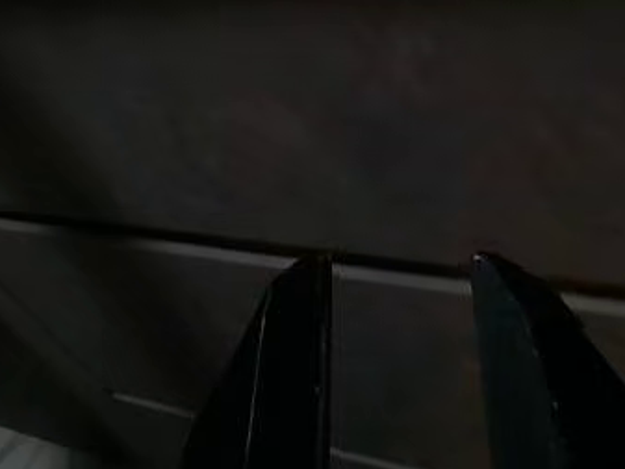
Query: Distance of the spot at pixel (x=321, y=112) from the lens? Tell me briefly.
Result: Close to 25.5 cm.
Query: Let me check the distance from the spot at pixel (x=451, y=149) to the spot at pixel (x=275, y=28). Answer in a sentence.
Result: The distance is about 7.0 cm.
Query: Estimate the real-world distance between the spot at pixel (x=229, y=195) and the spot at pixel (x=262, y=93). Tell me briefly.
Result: Around 7.1 cm.
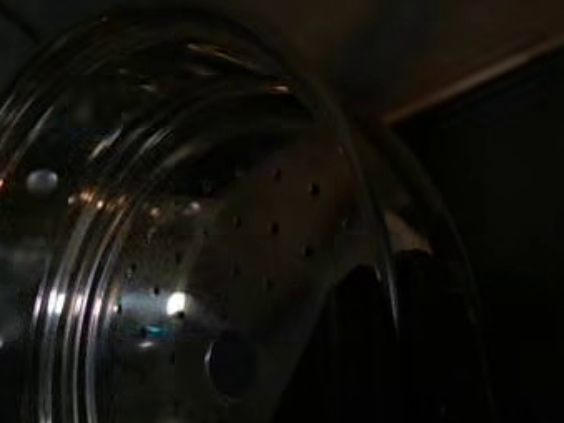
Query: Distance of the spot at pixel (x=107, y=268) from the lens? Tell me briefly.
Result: Close to 21.2 cm.
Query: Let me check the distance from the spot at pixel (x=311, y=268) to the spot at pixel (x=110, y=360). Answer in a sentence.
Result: The distance is about 7.8 cm.
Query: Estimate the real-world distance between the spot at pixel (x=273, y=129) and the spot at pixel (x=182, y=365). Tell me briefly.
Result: Around 7.6 cm.
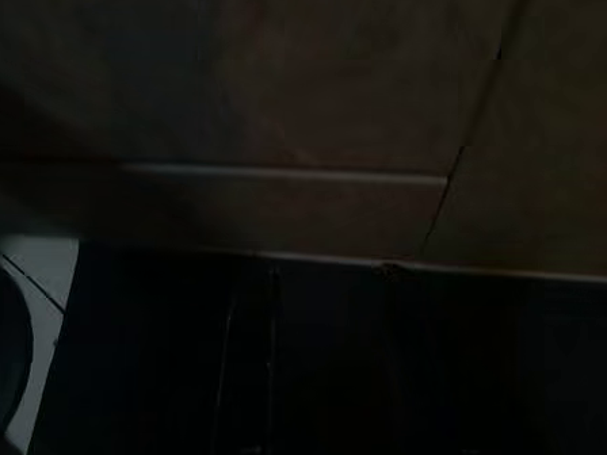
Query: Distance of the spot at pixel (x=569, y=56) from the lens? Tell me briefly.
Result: Close to 23.9 cm.
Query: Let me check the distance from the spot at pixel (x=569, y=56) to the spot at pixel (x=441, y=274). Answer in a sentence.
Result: The distance is about 39.3 cm.
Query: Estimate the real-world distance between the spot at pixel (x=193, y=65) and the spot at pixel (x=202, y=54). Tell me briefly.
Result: Around 1.2 cm.
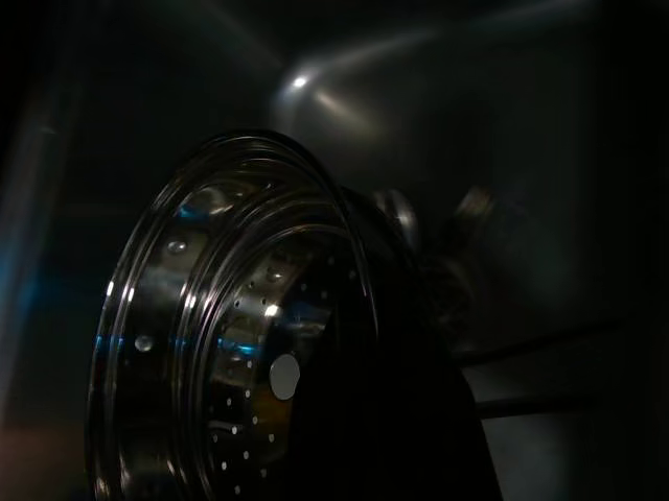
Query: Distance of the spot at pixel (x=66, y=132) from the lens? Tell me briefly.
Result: Close to 25.6 cm.
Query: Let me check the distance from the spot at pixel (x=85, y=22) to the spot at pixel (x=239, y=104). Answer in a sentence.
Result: The distance is about 12.0 cm.
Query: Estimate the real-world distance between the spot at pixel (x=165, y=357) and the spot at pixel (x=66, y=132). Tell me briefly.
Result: Around 16.6 cm.
